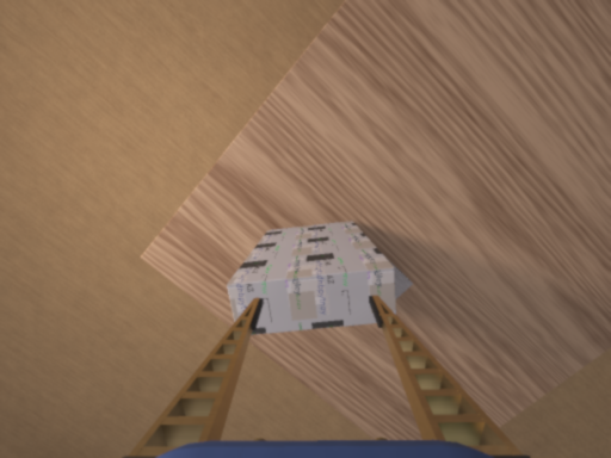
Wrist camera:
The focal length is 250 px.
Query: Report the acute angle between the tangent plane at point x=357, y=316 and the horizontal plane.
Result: 0°.
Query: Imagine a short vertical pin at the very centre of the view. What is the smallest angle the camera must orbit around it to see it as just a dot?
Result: 13°.
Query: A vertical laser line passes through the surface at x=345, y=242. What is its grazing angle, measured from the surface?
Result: 0°.
